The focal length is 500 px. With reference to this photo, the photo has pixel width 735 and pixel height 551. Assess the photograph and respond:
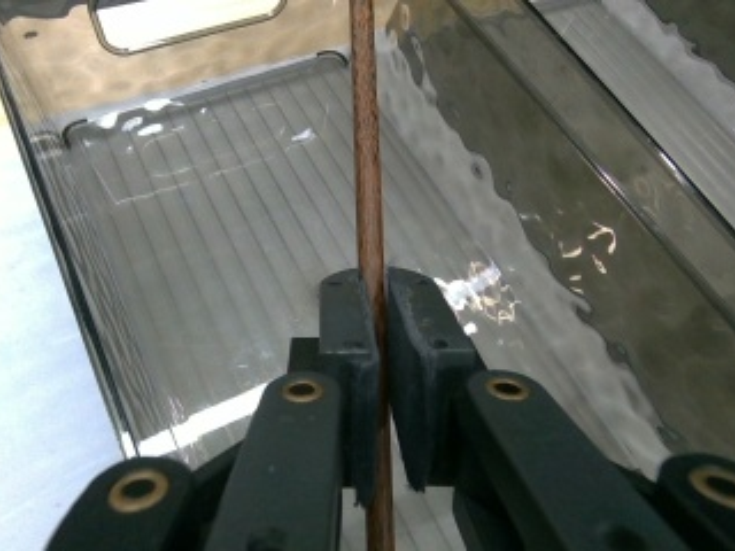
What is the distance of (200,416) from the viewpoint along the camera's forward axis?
0.575 ft

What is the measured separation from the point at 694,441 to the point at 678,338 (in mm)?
37

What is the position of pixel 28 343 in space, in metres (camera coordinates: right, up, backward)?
(-0.129, -0.026, -0.179)

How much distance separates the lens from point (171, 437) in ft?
0.56

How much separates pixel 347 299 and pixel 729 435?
133 millimetres

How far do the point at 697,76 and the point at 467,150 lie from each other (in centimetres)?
18.7

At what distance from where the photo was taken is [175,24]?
0.697ft

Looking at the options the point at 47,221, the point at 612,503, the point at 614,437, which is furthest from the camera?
the point at 614,437

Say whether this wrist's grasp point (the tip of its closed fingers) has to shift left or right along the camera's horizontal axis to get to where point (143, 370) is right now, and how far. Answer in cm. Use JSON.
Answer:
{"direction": "left", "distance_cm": 8.4}

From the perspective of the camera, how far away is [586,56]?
30.2 cm

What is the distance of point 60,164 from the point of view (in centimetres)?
20.1

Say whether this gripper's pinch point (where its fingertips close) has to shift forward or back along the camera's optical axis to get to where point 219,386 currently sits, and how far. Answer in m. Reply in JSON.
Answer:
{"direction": "forward", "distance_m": 0.067}

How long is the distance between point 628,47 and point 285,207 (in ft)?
0.79

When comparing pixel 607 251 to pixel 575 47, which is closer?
pixel 607 251

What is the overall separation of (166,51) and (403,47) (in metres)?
0.11

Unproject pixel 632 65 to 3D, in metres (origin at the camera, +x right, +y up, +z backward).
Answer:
(0.157, 0.125, -0.306)

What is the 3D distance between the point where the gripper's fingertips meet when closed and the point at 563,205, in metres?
0.10

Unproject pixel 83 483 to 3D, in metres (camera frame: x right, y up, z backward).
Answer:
(-0.097, -0.071, -0.162)

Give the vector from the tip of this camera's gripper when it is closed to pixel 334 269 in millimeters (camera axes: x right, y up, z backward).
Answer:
(-16, 10, -97)

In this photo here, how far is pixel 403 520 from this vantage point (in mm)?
173

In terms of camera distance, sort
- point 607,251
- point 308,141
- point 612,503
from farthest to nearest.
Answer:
point 308,141 → point 607,251 → point 612,503

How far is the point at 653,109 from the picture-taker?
0.29 m

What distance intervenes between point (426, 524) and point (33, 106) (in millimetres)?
208

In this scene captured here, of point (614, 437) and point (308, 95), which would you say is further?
point (308, 95)

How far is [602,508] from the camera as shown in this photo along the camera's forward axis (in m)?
0.05

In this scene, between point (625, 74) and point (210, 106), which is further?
point (625, 74)

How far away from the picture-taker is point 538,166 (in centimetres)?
17.8
